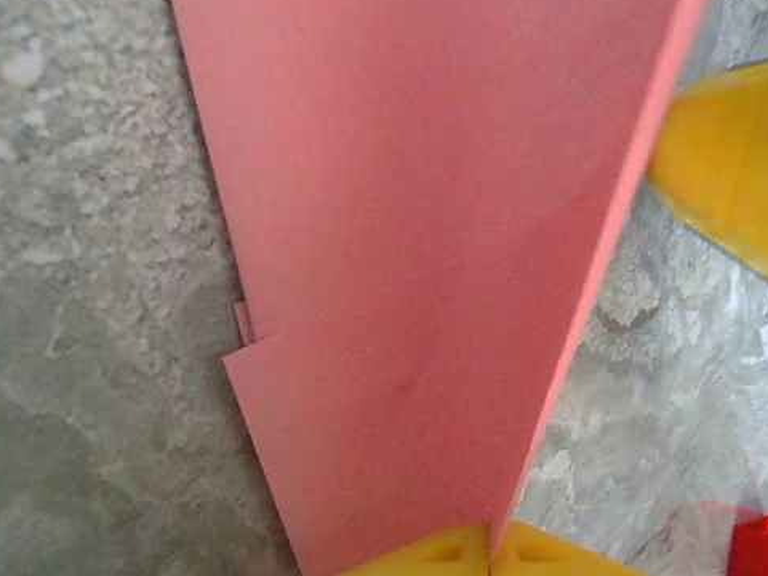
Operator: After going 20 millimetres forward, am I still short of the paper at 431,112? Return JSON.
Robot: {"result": false}
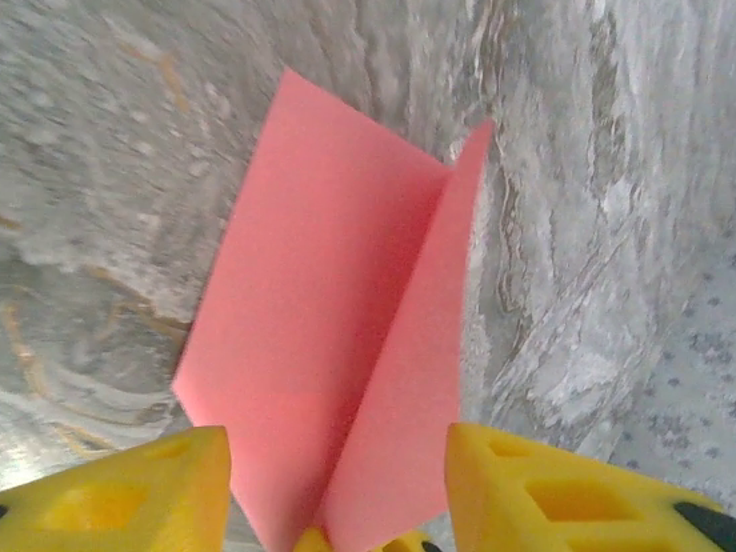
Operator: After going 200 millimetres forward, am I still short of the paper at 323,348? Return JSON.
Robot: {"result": false}
